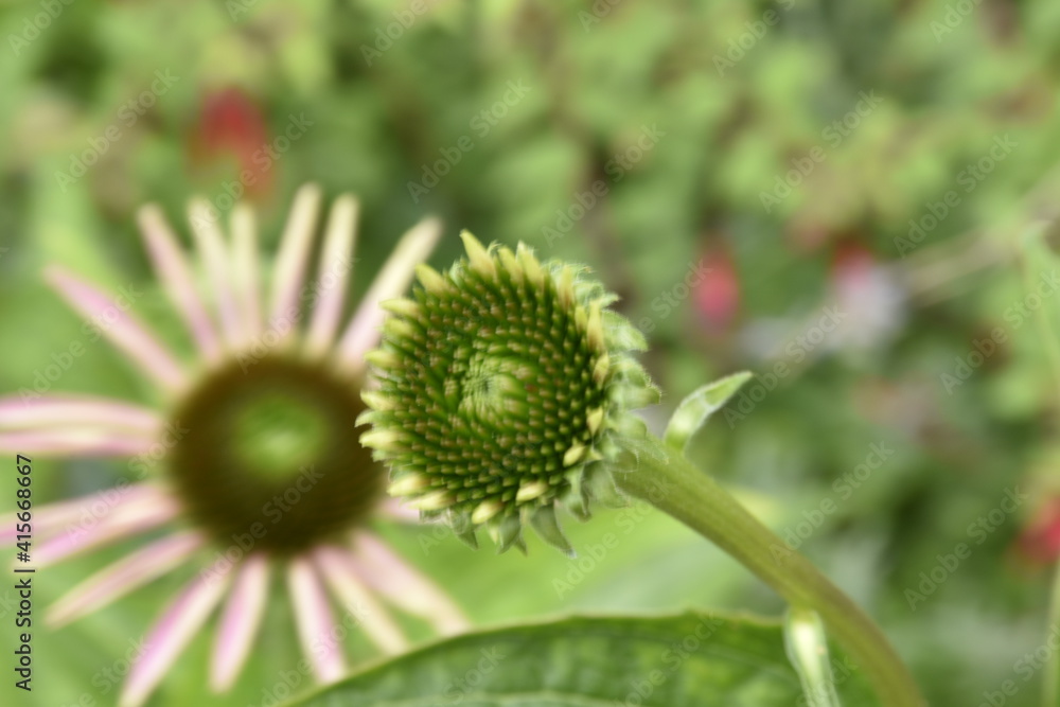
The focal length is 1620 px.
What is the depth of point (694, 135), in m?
0.295
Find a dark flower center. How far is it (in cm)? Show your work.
Location: (274, 456)
Endpoints: (174, 420), (384, 479)
Span in the image = √((384 - 174)² + (479 - 420)²) = 218 px
True span ≈ 3.0 cm
Distance from the camera = focal length × true span / span in the image = 1620 × 3.0 / 218 = 22.3 cm
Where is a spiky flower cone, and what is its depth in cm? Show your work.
Location: (504, 394)
Endpoints: (475, 544), (529, 251)
Span in the image = √((529 - 475)² + (544 - 251)²) = 298 px
True span ≈ 2.7 cm
Distance from the camera = focal length × true span / span in the image = 1620 × 2.7 / 298 = 14.7 cm
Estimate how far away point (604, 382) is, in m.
0.148
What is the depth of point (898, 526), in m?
0.303
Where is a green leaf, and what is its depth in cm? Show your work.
Location: (701, 408)
Endpoints: (664, 441), (748, 371)
Span in the image = √((748 - 664)² + (441 - 371)²) = 109 px
True span ≈ 1.0 cm
Distance from the camera = focal length × true span / span in the image = 1620 × 1.0 / 109 = 14.9 cm
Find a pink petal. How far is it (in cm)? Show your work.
Location: (333, 274)
Endpoints: (318, 354), (348, 195)
Span in the image = √((348 - 318)² + (354 - 195)²) = 162 px
True span ≈ 2.3 cm
Distance from the camera = focal length × true span / span in the image = 1620 × 2.3 / 162 = 23.0 cm
